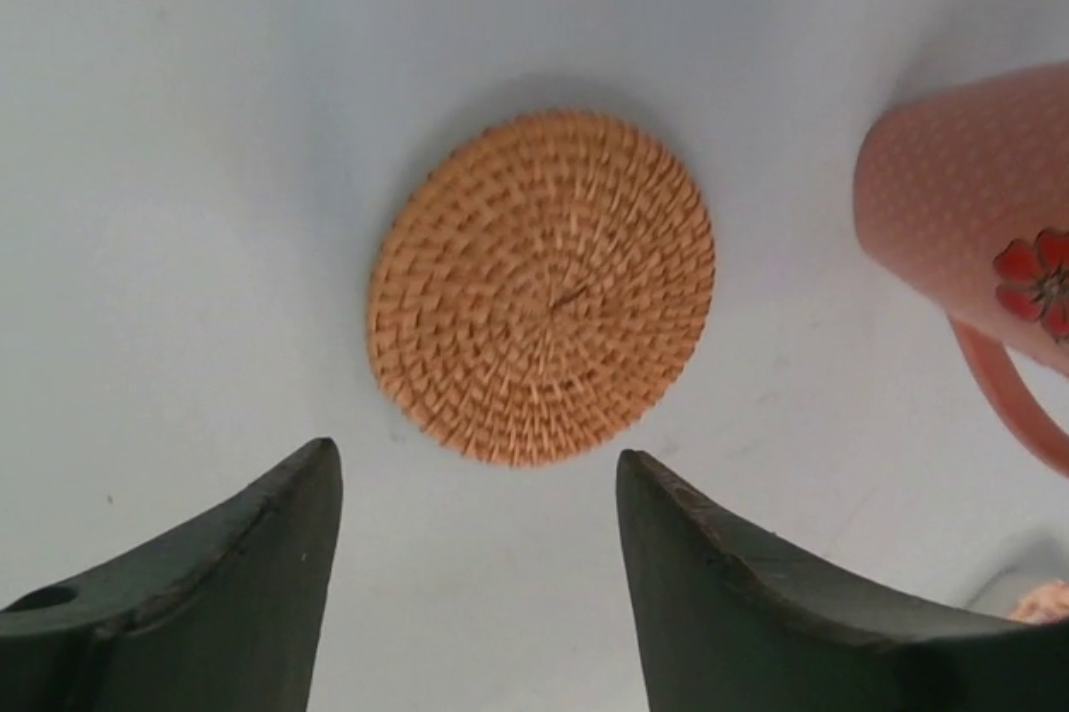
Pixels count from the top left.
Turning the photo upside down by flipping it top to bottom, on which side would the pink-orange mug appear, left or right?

right

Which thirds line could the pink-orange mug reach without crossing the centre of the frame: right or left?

right

